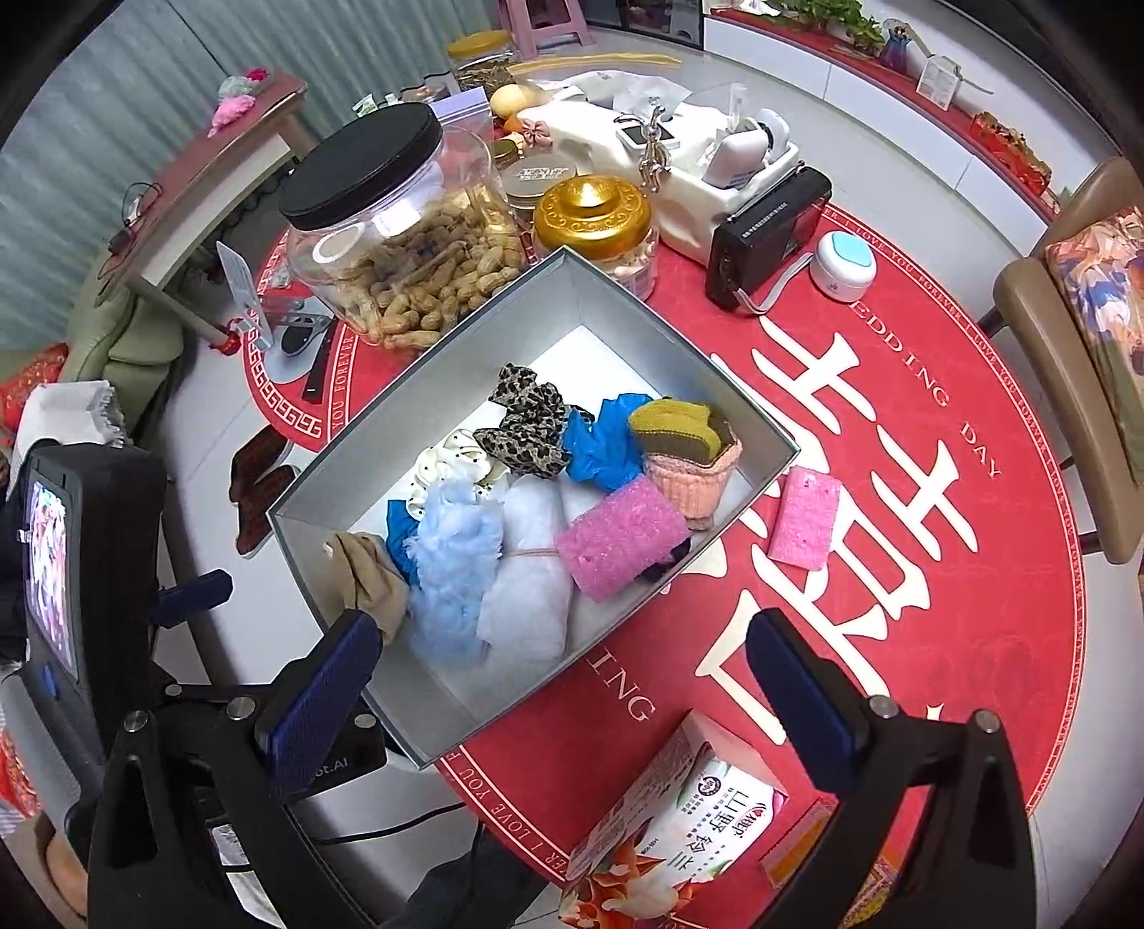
Measure the width of the pink foam sponge at column 633, row 530 from the image. Answer: about 48 mm
What is the longest measurement of the pink foam sponge at column 633, row 530? Answer: about 70 mm
What's the range from the camera to the grey box at column 430, row 707? Answer: about 271 mm
Looking at this photo, what's the depth of the black radio at column 752, row 243? Answer: about 262 mm
